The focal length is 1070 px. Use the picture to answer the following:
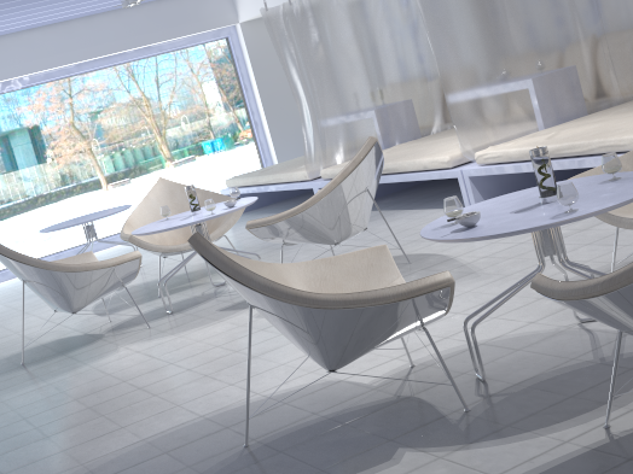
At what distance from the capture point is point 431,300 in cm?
335

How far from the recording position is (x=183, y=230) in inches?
307

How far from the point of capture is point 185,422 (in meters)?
4.17

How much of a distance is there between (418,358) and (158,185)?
162 inches

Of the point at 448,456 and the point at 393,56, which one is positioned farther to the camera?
the point at 393,56

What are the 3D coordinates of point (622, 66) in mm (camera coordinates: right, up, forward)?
(2251, 1258, 7992)

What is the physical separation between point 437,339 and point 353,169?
1.77 meters

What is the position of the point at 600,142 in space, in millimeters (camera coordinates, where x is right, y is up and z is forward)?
(1601, 534, 6127)

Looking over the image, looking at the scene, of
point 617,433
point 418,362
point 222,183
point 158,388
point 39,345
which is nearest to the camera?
point 617,433

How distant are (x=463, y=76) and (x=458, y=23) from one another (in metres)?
0.36

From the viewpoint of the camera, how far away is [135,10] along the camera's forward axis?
37.6ft

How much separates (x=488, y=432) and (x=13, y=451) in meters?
2.13

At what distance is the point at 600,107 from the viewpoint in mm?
7944

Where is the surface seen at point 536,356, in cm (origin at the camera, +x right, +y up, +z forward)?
(77, -42, 385)

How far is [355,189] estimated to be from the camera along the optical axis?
6056 mm

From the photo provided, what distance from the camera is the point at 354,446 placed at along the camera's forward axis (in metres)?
3.41

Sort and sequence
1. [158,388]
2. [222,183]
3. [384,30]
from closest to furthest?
[158,388]
[384,30]
[222,183]

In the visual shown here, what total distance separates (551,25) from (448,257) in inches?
98.7

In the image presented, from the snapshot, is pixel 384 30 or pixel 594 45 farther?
pixel 384 30

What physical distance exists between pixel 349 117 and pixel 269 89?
2.92m

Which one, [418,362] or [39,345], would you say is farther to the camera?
[39,345]

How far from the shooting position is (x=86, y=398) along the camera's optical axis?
16.3 ft

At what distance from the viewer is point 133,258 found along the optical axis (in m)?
6.14
